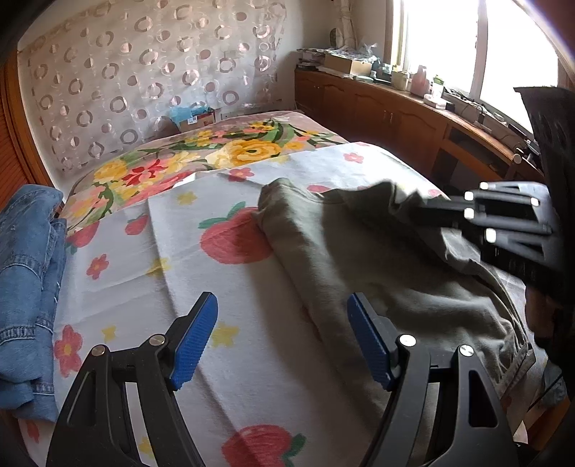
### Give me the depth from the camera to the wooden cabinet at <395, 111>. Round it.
103 cm

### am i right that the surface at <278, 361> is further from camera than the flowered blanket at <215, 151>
nope

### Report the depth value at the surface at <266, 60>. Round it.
137 cm

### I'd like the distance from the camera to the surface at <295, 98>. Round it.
174 cm

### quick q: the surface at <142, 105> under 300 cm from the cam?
yep

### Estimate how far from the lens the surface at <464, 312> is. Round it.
13 cm

